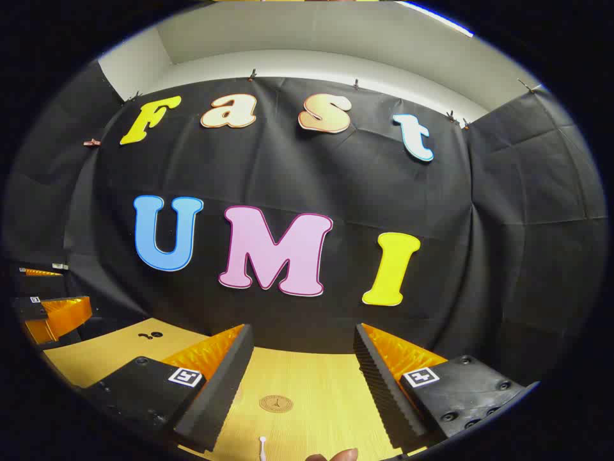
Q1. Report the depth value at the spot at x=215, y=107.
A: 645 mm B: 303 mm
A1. A: 645 mm

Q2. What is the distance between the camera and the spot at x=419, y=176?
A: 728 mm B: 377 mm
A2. A: 728 mm

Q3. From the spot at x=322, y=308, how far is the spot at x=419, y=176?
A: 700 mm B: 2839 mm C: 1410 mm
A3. A: 700 mm

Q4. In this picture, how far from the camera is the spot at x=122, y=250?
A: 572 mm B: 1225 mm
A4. A: 572 mm

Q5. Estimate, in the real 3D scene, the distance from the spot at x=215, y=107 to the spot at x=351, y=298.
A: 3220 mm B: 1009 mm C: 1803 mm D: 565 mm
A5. B: 1009 mm

